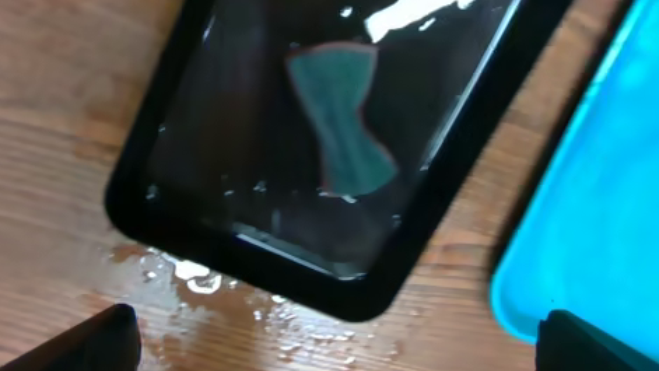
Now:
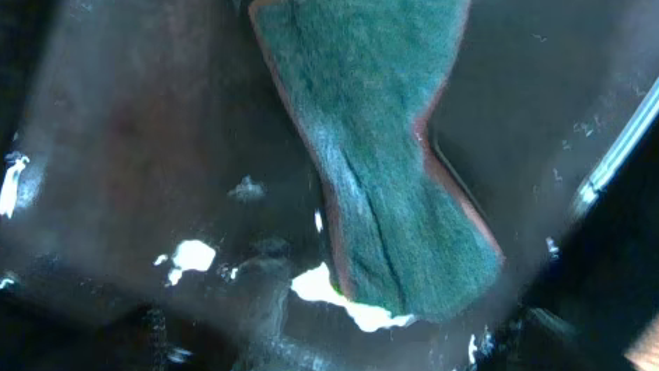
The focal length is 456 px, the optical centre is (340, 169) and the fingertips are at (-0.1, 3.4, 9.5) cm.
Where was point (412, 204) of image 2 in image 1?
[356, 143]
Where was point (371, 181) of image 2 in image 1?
[338, 133]
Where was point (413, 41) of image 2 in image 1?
[353, 73]
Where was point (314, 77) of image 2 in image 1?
[313, 89]
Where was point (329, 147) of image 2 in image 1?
[320, 119]
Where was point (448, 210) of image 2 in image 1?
[371, 146]
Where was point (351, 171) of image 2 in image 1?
[330, 129]
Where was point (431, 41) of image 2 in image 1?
[360, 73]
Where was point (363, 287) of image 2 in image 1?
[332, 184]
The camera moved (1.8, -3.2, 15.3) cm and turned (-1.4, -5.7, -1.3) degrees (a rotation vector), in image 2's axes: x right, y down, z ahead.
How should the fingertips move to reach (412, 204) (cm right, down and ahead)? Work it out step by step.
In image 1: (356, 143)
Lens distortion: small
Corrected for the turn = (356, 143) rotated by (1.4, 5.7, 1.3) degrees = (403, 132)
Disparity in y = 132 - 204 = -72 px
Pixels from centre = 132 - 169 = -37 px
Depth = (focal length · move down - pixels from centre · move ahead) / disparity = (456 · (-3.2) - (-37) · 15.3) / (-72) = (-1459.2 - (-566.1)) / (-72) = -893.1 / (-72) = 12.4 cm
Right of the camera = (x - centre x) · depth / focal length = (412 - 340) · 12.4 / 456 = 2.0 cm
Down from the camera = (y - centre y) · depth / focal length = (204 - 169) · 12.4 / 456 = 1.0 cm
Offset = (right, down, depth) - fingertips = (2.0, 1.0, 12.4) - (-0.1, 3.4, 9.5) = (2.1, -2.4, 2.9) cm
Would the fingertips close on that exact spot? no
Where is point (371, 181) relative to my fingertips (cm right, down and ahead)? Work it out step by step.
In image 1: (338, 133)
Lens distortion: small
Corrected for the turn = (338, 133) rotated by (1.4, 5.7, 1.3) degrees = (384, 122)
Disparity in y = 122 - 181 = -59 px
Pixels from centre = 122 - 169 = -47 px
Depth = (focal length · move down - pixels from centre · move ahead) / disparity = (456 · (-3.2) - (-47) · 15.3) / (-59) = (-1459.2 - (-719.1)) / (-59) = -740.1 / (-59) = 12.5 cm
Right of the camera = (x - centre x) · depth / focal length = (371 - 340) · 12.5 / 456 = 0.8 cm
Down from the camera = (y - centre y) · depth / focal length = (181 - 169) · 12.5 / 456 = 0.3 cm
Offset = (right, down, depth) - fingertips = (0.8, 0.3, 12.5) - (-0.1, 3.4, 9.5) = (0.9, -3.1, 3.0) cm
Would the fingertips close on that exact spot? no
